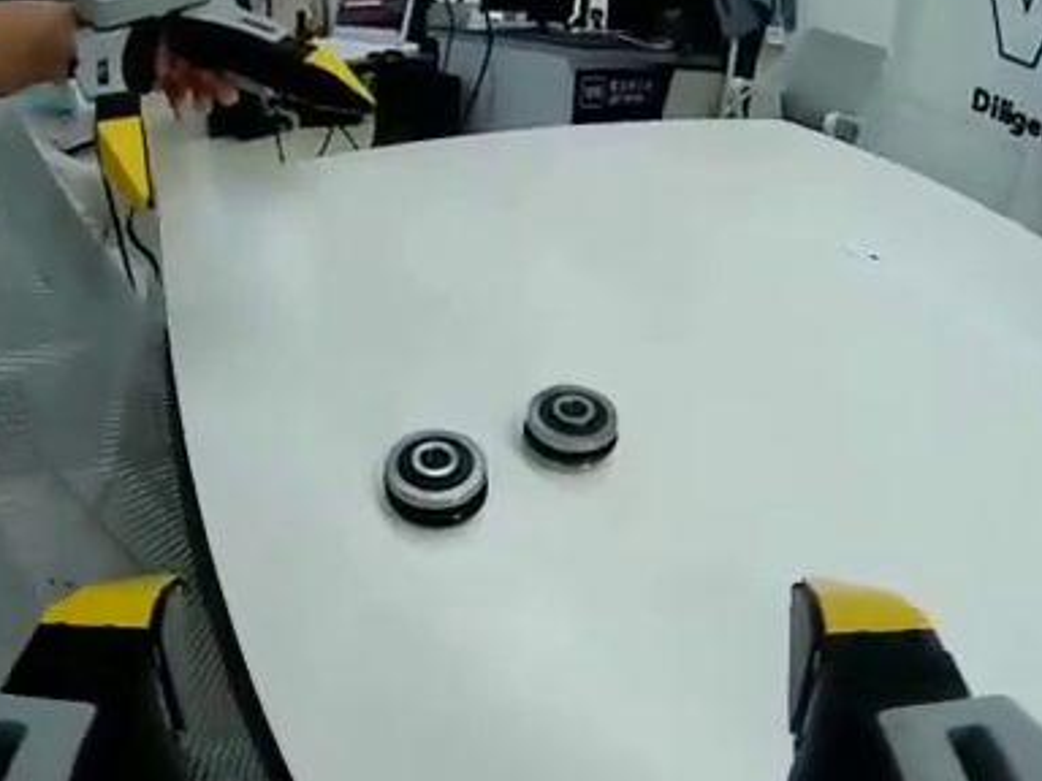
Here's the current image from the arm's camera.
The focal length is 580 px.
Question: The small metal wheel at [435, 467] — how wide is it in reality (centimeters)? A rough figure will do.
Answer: 4 cm

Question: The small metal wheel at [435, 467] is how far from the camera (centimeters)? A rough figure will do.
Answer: 23 cm

